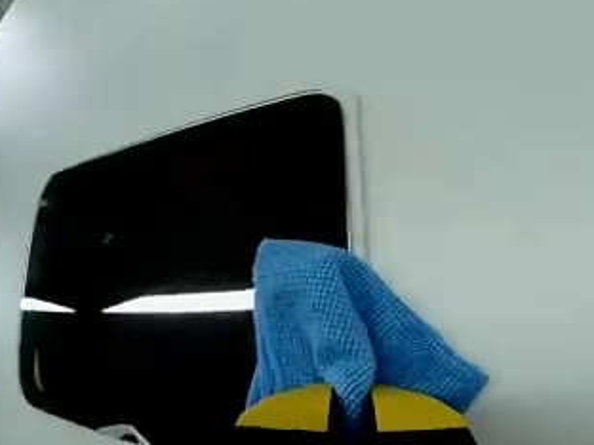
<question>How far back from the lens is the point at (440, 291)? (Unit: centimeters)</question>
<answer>About 13.0 centimeters from the camera.</answer>
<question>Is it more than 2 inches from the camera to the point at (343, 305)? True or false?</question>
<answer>True.</answer>
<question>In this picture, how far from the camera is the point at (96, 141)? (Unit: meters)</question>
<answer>0.236 meters, roughly.</answer>
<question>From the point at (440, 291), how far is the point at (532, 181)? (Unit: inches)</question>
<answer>roughly 2.1 inches</answer>
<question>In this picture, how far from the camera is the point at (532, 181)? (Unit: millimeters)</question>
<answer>Estimated at 128 millimeters.</answer>
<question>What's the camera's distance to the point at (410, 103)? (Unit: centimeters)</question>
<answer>That's 15.6 centimeters.</answer>
